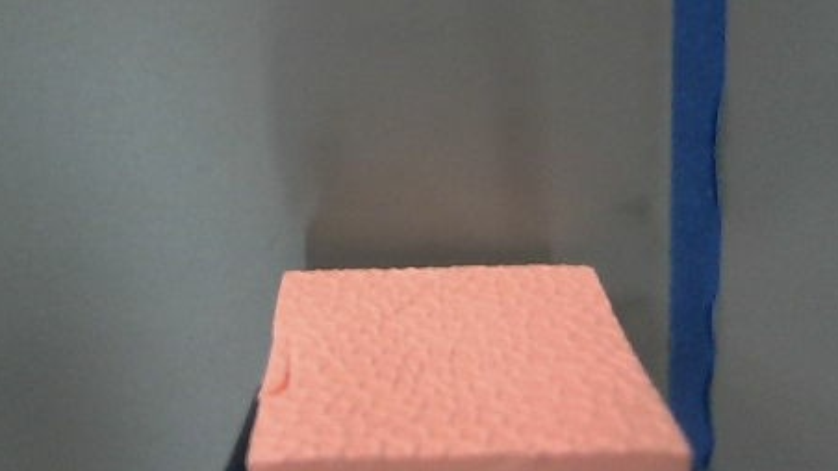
Compute the x-y correction (gripper frame, no approach) needed to point the gripper at the orange block located at (471, 414). Use inches.
Answer: right 0.1 in, up 0.8 in
